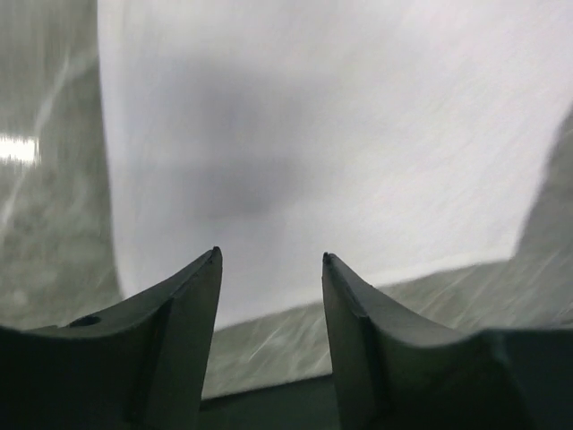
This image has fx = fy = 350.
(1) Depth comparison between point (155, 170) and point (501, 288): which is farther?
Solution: point (501, 288)
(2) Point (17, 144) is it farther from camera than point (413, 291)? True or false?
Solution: false
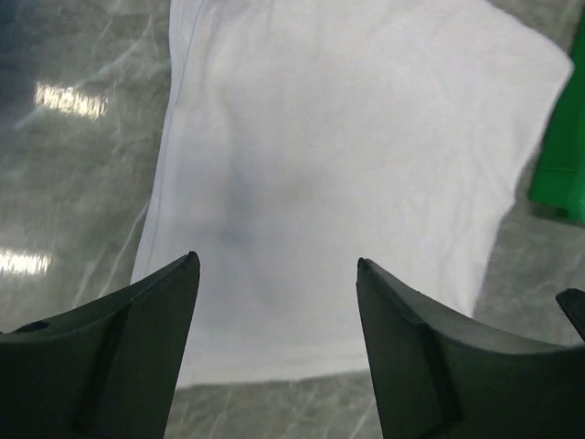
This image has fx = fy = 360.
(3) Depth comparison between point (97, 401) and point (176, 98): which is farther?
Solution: point (176, 98)
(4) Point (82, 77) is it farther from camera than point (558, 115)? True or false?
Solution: false
